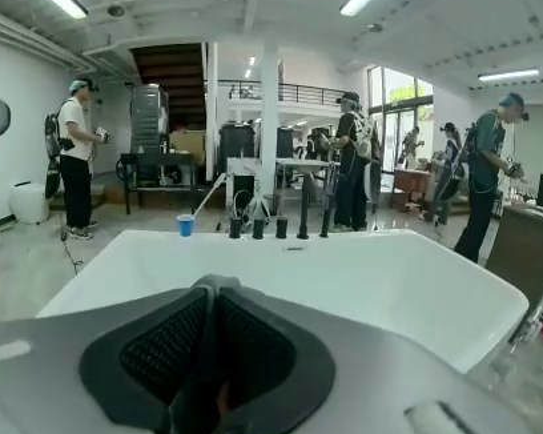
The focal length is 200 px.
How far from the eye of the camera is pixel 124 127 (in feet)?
11.811

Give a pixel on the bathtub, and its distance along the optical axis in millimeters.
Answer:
(385, 298), 1056 millimeters

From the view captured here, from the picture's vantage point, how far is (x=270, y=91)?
2.644 meters

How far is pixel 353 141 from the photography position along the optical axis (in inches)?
84.22

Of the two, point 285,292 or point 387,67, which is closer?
point 285,292

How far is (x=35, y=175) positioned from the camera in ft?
5.326

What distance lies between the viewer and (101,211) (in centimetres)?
220.1

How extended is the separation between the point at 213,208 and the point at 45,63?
3696 millimetres

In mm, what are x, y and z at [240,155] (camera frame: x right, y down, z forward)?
(-468, -975, 3055)

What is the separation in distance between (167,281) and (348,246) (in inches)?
31.77

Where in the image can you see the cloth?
(180,426)

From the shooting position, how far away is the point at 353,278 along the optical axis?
98.4cm

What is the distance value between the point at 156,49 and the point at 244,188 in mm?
2820

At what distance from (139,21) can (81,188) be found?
99.70 inches

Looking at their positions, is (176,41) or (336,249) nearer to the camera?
(336,249)

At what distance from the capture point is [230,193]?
249.7cm

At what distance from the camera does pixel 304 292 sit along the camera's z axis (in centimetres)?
91.9

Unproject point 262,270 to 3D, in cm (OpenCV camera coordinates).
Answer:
(-3.1, 22.6, 85.1)

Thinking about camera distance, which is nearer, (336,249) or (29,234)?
(336,249)
